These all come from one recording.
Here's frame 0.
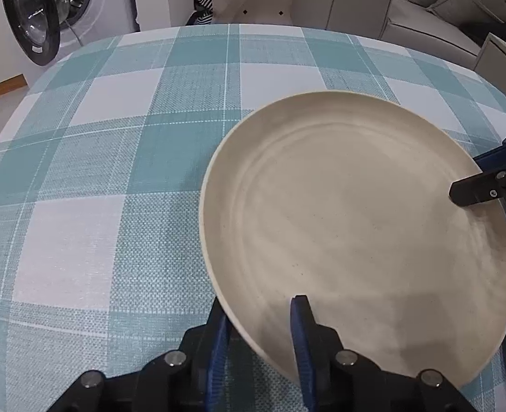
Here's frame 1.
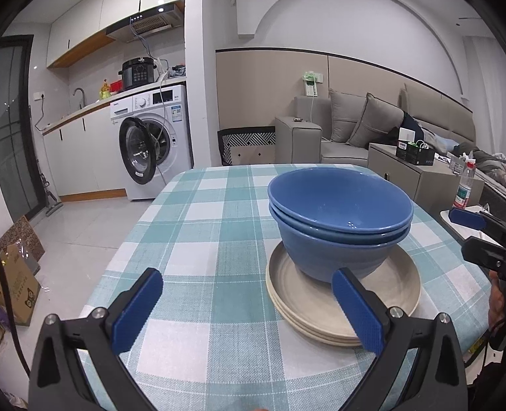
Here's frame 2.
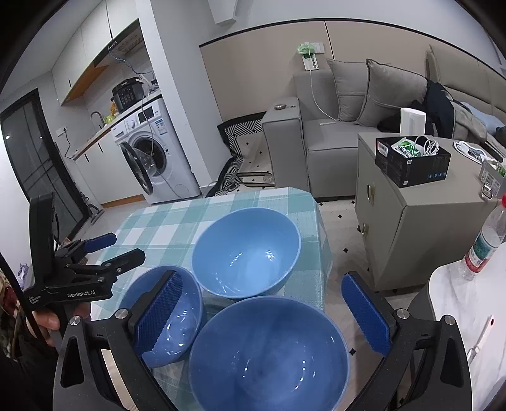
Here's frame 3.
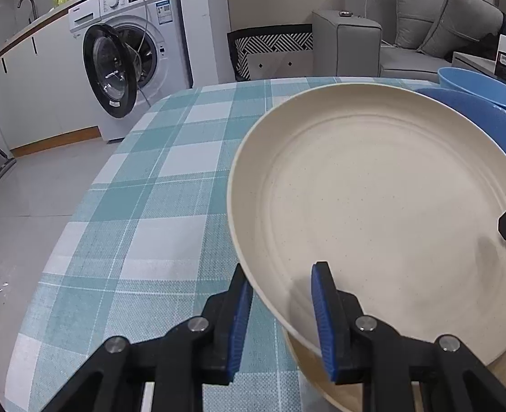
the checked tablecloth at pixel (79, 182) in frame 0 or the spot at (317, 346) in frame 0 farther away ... The checked tablecloth at pixel (79, 182) in frame 0
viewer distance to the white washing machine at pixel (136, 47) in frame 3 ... 1.082 m
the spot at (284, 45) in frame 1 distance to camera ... 1.416 m
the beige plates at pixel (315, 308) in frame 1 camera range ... 0.190 m
